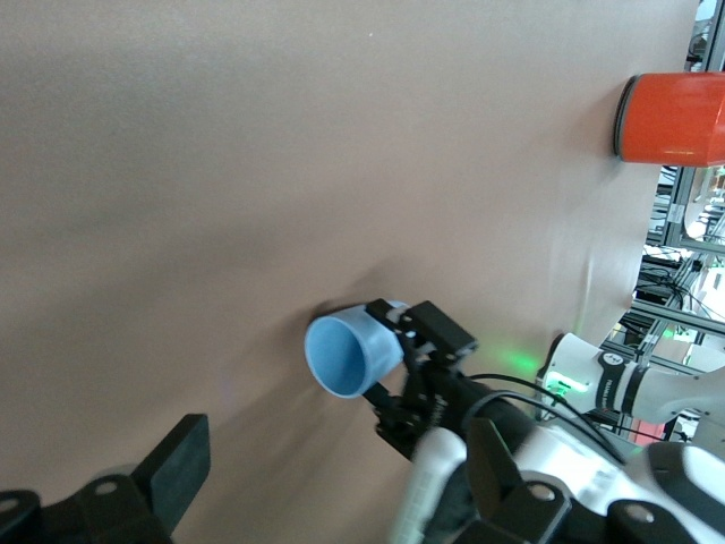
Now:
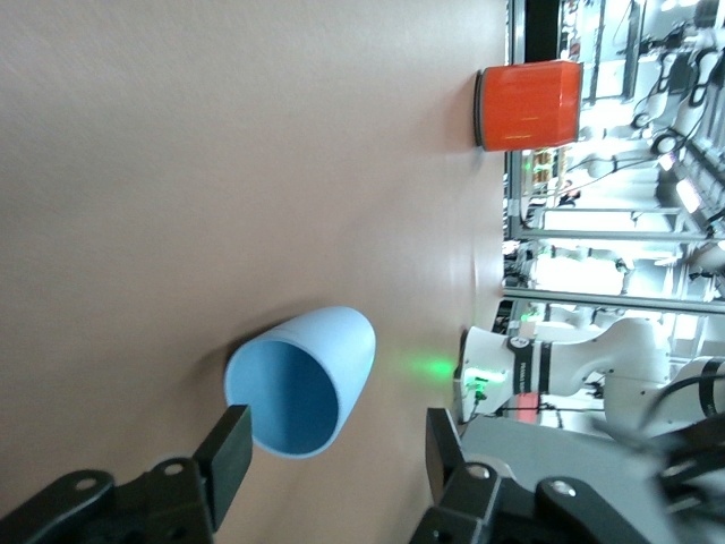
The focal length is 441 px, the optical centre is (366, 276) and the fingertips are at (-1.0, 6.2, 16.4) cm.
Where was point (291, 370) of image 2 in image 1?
[352, 348]
